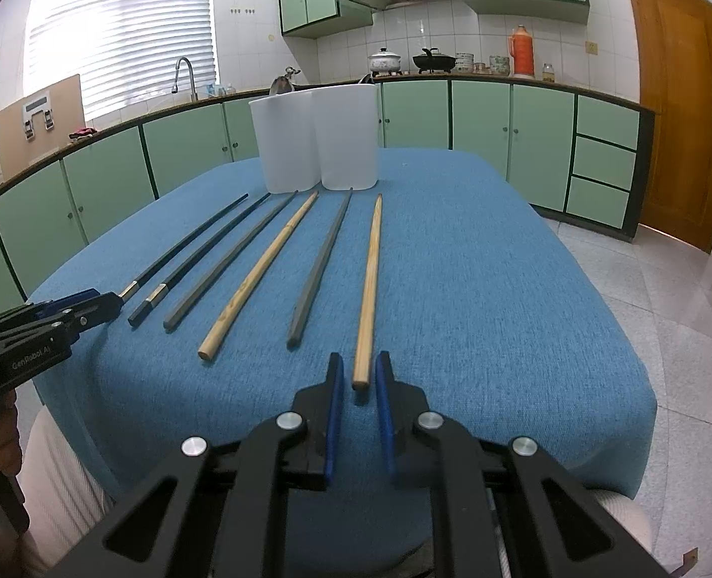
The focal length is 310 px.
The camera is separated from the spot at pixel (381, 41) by 74.7 in.
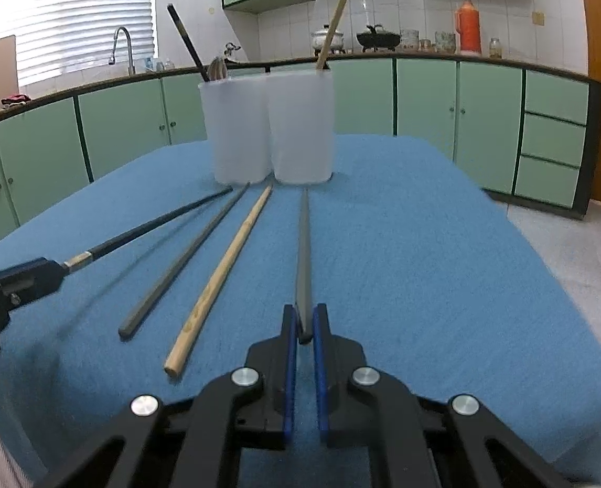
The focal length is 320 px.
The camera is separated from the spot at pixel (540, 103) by 45.5 in.
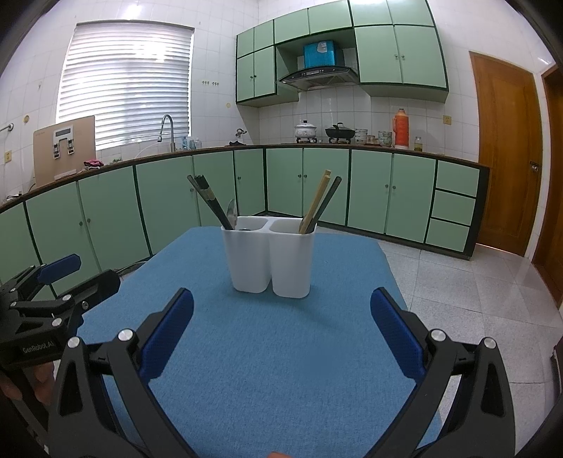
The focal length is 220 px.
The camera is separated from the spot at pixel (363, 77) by 55.1 in.
